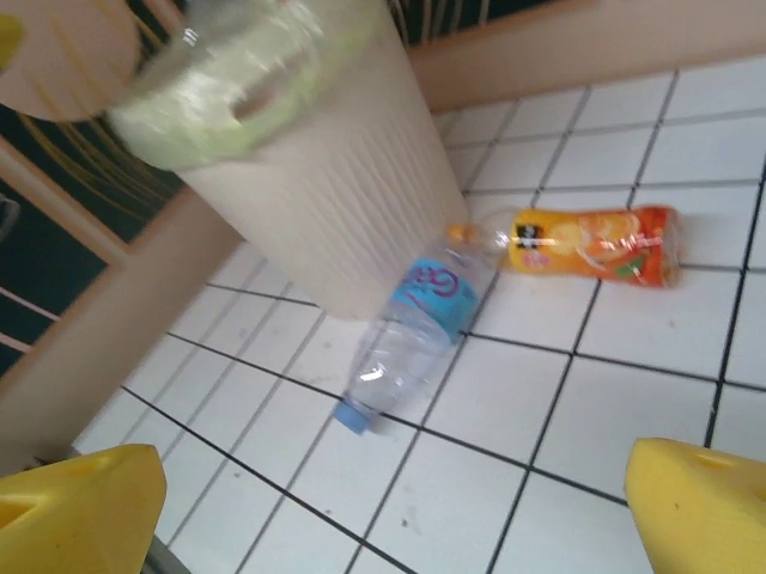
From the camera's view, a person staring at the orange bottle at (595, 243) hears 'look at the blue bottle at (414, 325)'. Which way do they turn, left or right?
left
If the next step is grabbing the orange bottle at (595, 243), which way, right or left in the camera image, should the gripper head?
right
